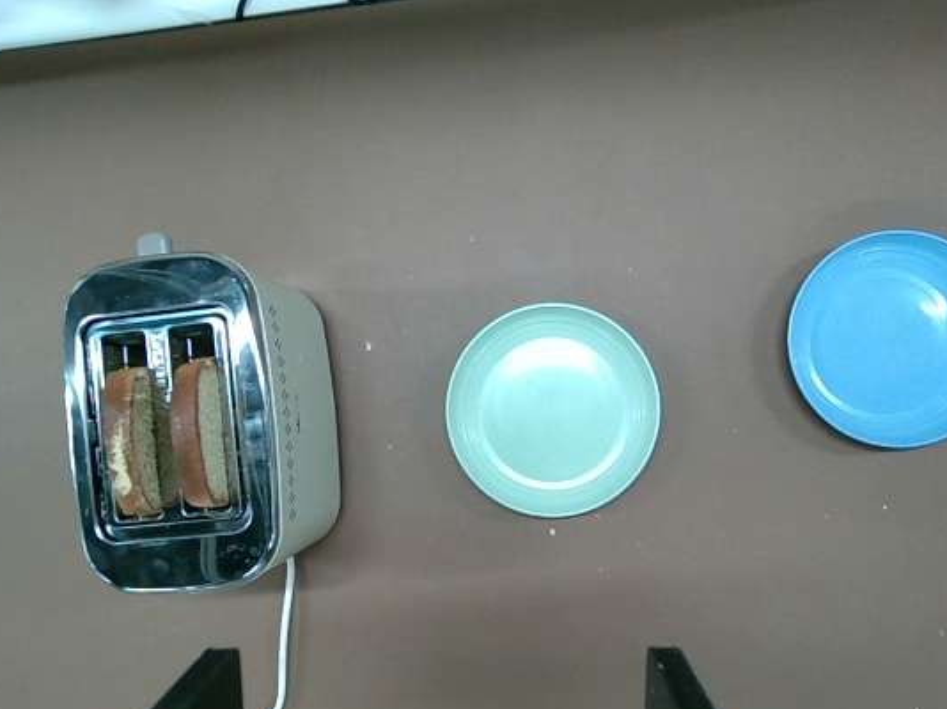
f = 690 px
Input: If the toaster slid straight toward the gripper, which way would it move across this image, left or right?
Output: Right.
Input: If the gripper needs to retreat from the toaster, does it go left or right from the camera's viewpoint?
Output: Right.
